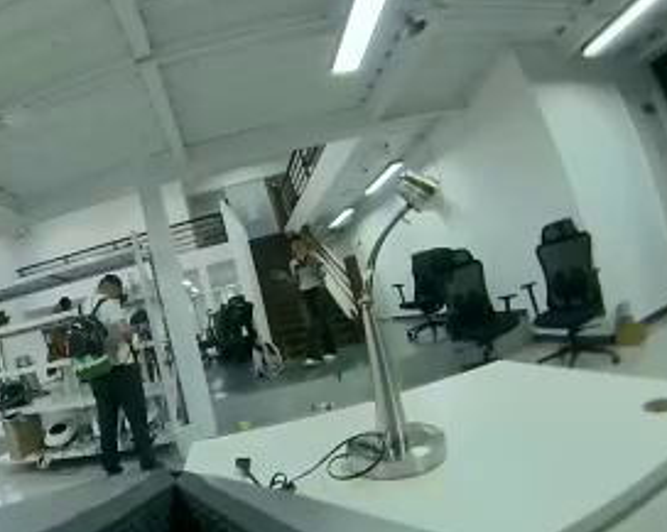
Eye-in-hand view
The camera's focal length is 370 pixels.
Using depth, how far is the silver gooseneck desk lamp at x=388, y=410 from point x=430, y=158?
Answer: I get 4.78 m.
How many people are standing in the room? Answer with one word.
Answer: Two
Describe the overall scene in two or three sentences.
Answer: This is a tilted view of a large, white-walled indoor workspace with bright ceiling lights. A metal lamp with a curved neck and a loose black cable sits on a white table in front, with black office chairs behind it. Further back, a person with a backpack stands by some shelves and another person stands near a staircase.
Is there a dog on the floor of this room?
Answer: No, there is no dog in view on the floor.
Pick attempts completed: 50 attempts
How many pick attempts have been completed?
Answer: 50 attempts have been completed.
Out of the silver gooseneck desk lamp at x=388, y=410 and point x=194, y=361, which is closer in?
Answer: The silver gooseneck desk lamp at x=388, y=410 is closer to the camera.
